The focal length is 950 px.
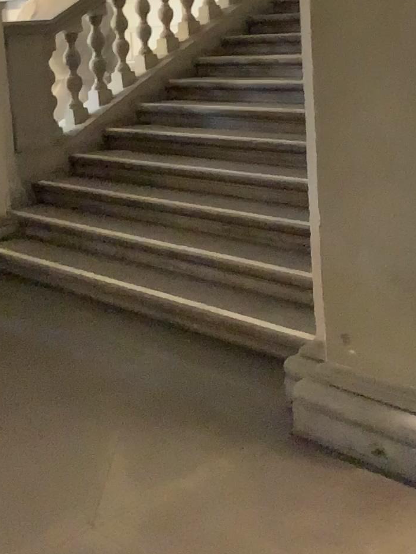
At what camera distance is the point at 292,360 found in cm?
346

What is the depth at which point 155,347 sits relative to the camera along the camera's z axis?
434 centimetres

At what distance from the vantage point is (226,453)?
3289 millimetres

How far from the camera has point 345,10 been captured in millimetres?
2917

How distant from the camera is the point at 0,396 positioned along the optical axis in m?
3.89

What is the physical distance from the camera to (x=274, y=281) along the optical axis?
4.60 m

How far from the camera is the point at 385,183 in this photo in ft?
9.80
